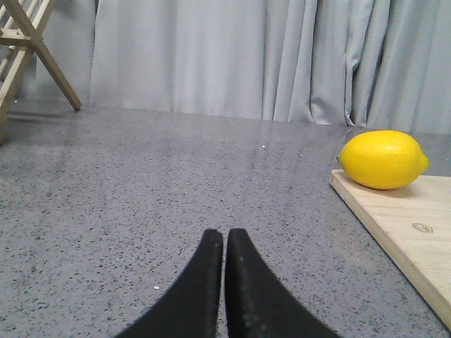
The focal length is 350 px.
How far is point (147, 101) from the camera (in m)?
0.763
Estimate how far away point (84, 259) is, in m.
0.266
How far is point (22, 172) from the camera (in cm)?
40.5
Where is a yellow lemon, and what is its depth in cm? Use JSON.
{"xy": [379, 158], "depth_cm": 36.8}
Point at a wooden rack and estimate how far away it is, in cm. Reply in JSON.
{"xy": [21, 34], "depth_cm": 52.5}
